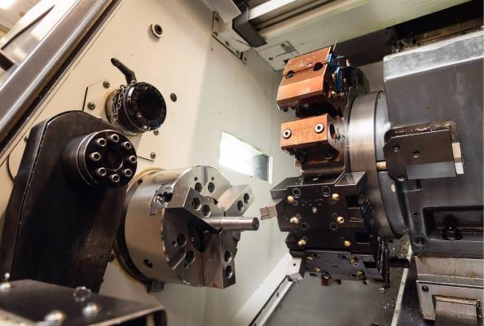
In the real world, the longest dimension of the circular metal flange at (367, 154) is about 39.0 centimeters.
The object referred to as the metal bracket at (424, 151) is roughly 17.5 centimeters long.
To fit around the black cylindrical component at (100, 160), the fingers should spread 12.6 centimeters.
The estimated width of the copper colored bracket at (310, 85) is 15.8 centimeters.
